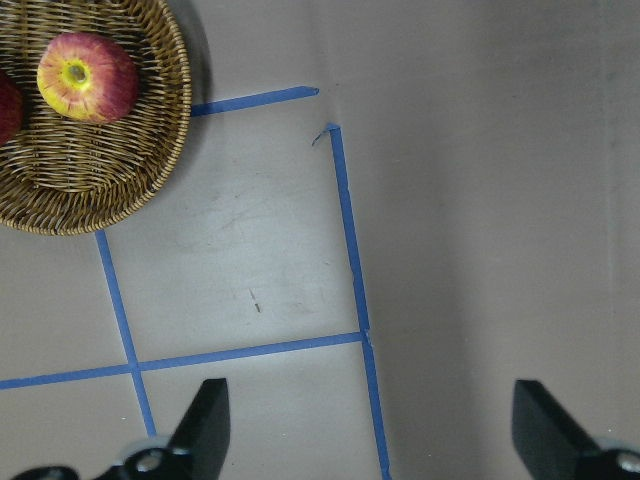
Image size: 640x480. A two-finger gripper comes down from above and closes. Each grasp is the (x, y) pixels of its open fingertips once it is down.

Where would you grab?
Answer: [[90, 134], [102, 23]]

